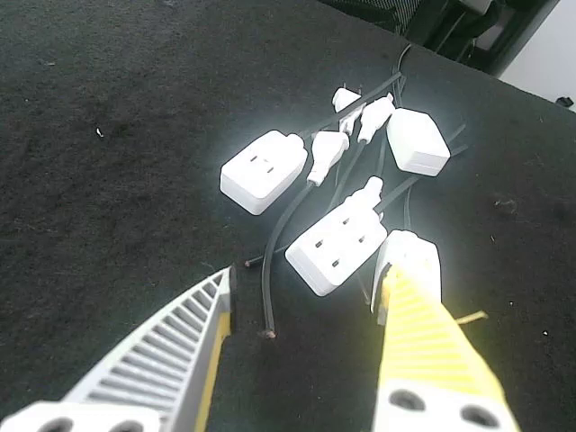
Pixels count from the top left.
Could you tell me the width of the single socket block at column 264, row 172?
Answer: 3.3cm
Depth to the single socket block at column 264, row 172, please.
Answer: 22.4cm
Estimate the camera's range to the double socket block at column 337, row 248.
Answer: 19.6cm
